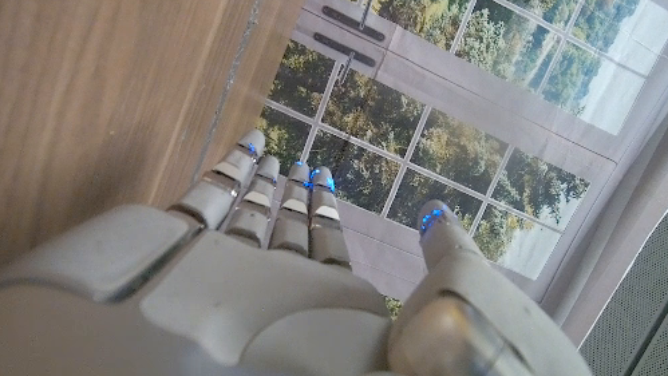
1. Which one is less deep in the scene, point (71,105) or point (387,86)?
Point (71,105)
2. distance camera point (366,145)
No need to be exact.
601 mm
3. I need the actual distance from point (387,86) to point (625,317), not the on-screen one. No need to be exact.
1380 mm
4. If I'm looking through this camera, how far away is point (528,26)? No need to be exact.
571 mm
